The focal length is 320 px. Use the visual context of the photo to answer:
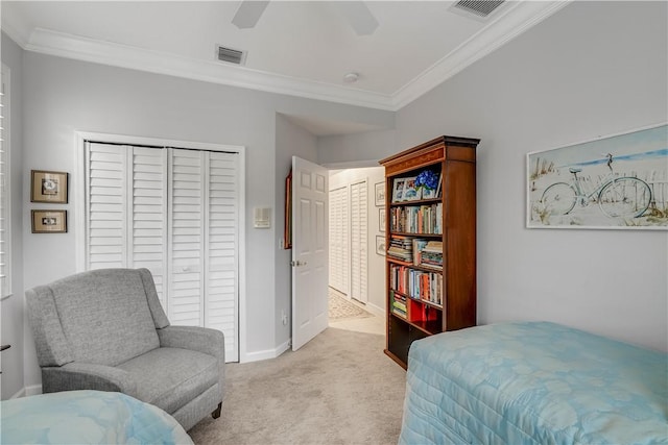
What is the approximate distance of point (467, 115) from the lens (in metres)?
2.55

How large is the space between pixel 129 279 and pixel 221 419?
43.5 inches

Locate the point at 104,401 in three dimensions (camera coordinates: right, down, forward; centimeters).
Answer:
(-75, 59, 106)

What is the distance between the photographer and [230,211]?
2947 millimetres

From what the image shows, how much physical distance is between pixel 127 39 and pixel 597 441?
3.37 m

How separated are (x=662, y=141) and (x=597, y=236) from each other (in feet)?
1.67

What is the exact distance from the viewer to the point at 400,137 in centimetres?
347

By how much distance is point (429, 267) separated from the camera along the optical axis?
252 cm

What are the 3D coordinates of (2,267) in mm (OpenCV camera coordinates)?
(-2163, 293, 2111)

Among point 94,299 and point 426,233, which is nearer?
point 94,299

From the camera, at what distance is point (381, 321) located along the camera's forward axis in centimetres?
431

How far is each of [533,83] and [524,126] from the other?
0.26 metres

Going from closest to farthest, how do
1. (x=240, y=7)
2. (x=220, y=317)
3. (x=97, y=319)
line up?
(x=240, y=7), (x=97, y=319), (x=220, y=317)

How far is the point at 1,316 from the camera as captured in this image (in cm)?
210

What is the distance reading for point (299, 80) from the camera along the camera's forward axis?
3.08 m

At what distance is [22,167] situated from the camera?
2.31 m

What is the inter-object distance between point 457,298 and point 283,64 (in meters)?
2.37

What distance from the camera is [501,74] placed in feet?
7.39

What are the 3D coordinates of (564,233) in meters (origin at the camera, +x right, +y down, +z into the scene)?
(1.33, 0.07, 1.87)

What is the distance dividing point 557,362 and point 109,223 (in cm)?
304

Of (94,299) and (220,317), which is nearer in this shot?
(94,299)

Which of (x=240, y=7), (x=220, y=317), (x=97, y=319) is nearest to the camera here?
(x=240, y=7)
